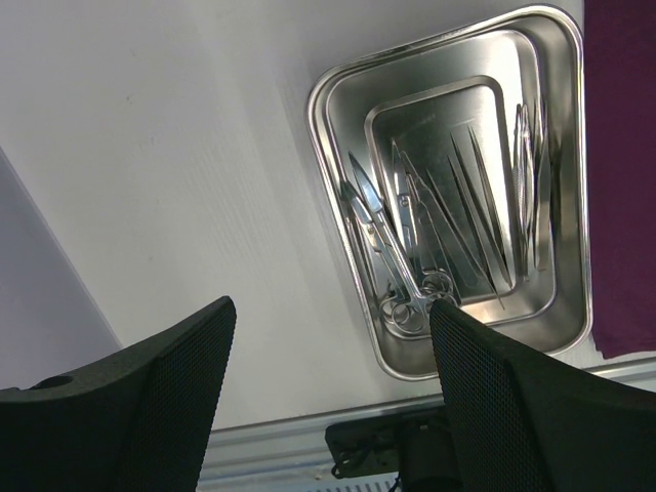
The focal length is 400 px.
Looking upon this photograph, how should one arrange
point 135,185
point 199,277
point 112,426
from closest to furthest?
point 112,426 → point 135,185 → point 199,277

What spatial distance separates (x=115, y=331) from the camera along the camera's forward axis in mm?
371

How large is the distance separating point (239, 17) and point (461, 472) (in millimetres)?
275

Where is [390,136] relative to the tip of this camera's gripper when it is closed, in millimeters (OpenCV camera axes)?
(40, -99, 132)

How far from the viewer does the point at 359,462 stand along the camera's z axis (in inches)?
16.23

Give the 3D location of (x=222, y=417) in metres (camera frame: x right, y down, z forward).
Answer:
(-0.115, 0.174, 0.409)

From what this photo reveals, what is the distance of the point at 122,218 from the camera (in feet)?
1.06

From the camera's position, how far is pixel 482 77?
25.9 cm

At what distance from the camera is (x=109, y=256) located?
1.108 feet

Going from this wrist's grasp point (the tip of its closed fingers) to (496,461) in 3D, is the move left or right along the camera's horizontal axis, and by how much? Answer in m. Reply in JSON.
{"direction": "right", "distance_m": 0.037}

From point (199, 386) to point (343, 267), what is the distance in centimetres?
22.3

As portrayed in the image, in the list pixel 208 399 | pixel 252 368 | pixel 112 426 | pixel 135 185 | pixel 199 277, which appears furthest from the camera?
pixel 252 368

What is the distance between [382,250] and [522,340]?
137 mm

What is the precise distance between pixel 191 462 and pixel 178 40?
0.858 ft

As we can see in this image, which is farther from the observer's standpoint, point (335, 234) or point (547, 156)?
point (335, 234)

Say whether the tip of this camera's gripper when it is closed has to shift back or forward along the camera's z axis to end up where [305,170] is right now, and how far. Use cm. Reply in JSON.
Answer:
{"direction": "forward", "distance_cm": 14.7}

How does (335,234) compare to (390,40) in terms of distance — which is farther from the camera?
(335,234)

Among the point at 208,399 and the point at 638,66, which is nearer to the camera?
the point at 208,399

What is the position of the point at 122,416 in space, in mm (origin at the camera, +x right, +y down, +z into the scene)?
(-38, 30, 70)

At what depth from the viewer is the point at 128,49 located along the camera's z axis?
269 mm

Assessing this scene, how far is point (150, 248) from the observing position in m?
0.33

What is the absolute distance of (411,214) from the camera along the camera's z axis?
0.30 metres

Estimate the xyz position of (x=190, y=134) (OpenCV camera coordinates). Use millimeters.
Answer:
(-105, -83, 290)

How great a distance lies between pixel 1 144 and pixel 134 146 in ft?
0.35

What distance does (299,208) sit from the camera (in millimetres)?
308

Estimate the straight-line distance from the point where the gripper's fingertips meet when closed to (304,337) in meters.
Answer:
0.22

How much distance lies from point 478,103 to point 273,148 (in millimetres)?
145
